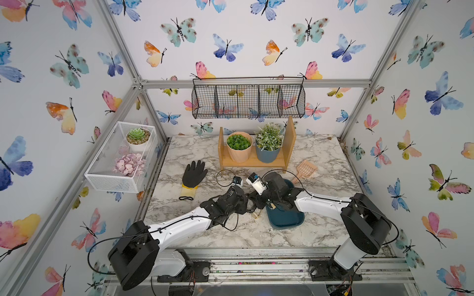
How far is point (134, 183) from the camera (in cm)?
63.7
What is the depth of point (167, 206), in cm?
93.3
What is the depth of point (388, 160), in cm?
86.7
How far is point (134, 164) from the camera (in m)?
0.645
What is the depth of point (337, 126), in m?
1.175
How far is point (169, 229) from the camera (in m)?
0.478
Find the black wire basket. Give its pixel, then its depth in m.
(286, 98), 0.996 m
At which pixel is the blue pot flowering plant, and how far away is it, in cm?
(268, 138), 90.2 cm
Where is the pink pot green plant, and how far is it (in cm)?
(239, 144), 93.0 cm
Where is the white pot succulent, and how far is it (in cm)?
(137, 139), 72.7 cm
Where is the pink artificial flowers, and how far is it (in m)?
(131, 164), 0.639 m
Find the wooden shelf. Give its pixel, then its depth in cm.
(291, 130), 85.6 cm
